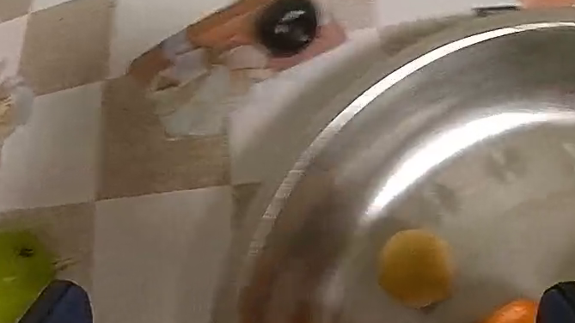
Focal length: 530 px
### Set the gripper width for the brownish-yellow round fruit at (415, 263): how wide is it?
1.0 inches

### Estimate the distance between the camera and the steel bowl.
7.2 inches

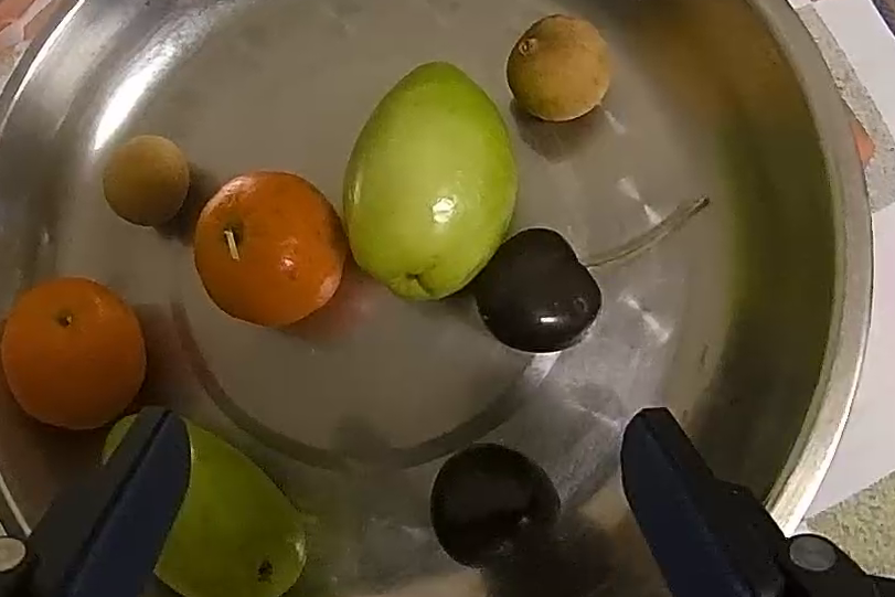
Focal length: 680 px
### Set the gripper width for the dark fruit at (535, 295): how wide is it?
1.0 inches

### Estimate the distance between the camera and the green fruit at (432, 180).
5.4 inches

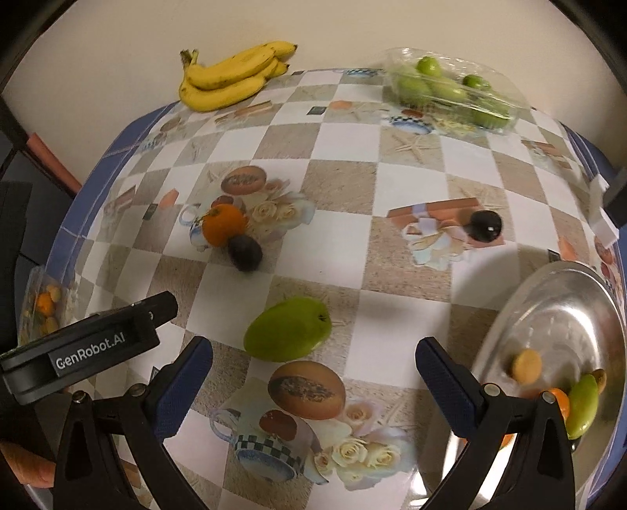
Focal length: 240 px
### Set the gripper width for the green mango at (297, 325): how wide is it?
1.3 inches

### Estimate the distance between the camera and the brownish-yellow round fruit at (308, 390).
5.7 inches

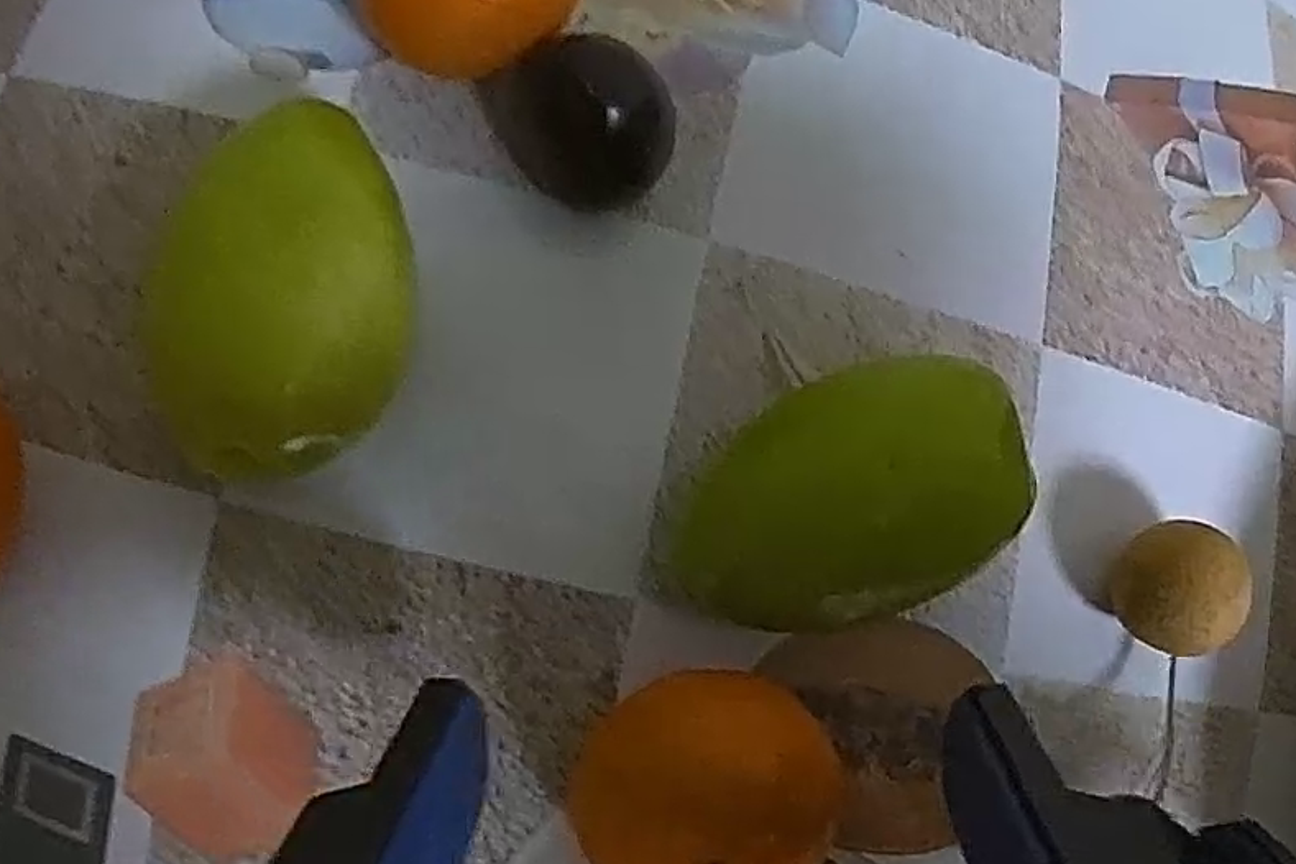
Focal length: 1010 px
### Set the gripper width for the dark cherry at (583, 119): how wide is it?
1.0 inches

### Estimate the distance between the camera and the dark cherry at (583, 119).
5.7 inches

